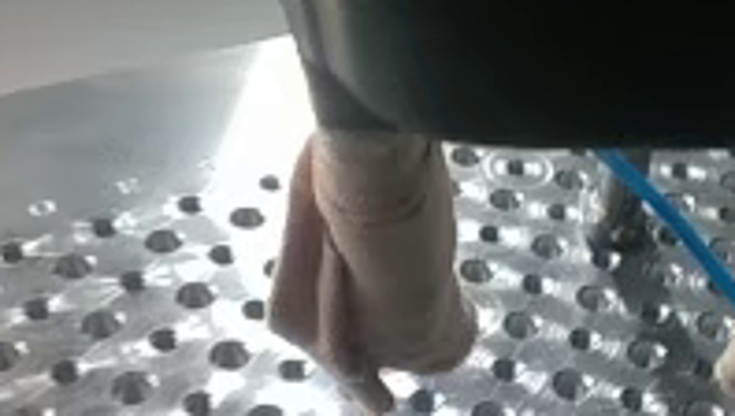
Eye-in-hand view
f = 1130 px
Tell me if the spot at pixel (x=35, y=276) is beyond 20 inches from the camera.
No.
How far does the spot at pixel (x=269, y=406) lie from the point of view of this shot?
0.233 metres.
